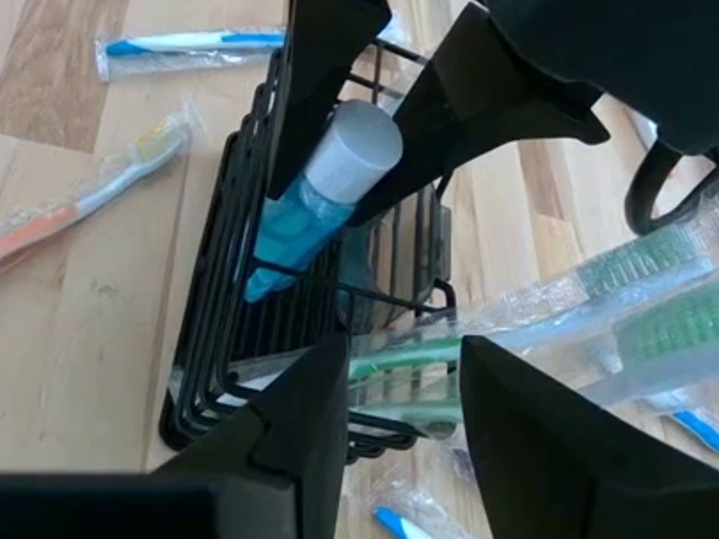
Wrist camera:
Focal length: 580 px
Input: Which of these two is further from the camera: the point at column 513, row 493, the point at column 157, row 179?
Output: point at column 157, row 179
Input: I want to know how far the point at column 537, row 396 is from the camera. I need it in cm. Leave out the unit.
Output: 7.7
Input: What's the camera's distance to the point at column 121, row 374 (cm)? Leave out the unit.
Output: 23.4
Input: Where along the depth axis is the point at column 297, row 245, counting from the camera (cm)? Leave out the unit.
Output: 17.9
